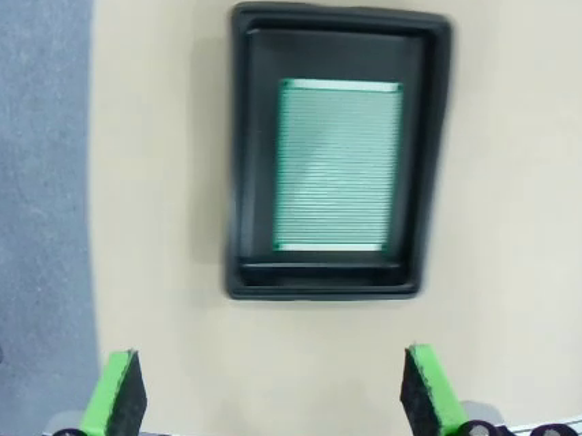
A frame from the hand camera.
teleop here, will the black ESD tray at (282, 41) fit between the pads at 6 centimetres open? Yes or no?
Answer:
No
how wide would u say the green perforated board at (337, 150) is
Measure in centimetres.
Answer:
8.1 centimetres
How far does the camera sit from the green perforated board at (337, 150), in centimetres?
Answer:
32.4 centimetres
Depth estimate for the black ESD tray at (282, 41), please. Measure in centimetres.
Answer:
29.9 centimetres
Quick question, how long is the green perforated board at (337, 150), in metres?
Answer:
0.118 metres
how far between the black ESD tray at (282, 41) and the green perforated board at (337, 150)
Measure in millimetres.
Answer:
81 millimetres
